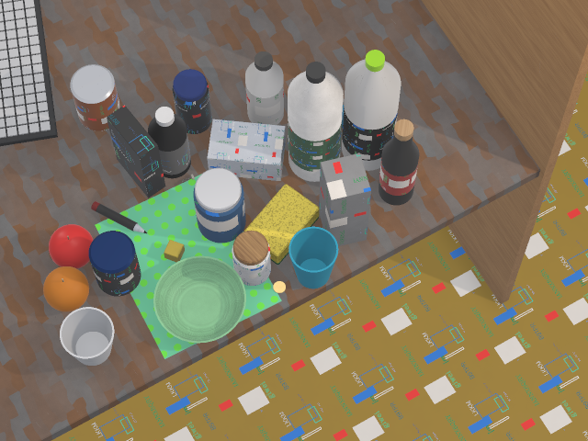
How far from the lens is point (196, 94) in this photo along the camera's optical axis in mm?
2585

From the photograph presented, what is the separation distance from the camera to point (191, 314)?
257.0 centimetres

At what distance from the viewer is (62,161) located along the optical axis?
8.812ft

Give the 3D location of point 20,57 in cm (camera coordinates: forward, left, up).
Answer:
(274.7, 47.7, 28.5)

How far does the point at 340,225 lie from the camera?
2540 millimetres

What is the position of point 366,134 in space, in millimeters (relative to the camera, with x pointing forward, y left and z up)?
(2552, -117, 139)

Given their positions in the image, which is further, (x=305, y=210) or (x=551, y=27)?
(x=305, y=210)

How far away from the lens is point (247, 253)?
250.6 cm

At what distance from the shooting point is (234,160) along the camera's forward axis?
8.574 ft

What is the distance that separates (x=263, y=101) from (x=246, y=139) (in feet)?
0.226

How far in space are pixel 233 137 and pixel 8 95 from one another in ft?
1.343

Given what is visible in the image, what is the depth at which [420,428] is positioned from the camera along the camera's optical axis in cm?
315.3

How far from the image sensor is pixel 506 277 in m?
3.134

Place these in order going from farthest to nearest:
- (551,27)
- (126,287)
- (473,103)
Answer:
(473,103)
(126,287)
(551,27)

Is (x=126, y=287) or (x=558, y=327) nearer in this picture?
(x=126, y=287)

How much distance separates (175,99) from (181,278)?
0.975 ft

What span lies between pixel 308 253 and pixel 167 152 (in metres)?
0.284
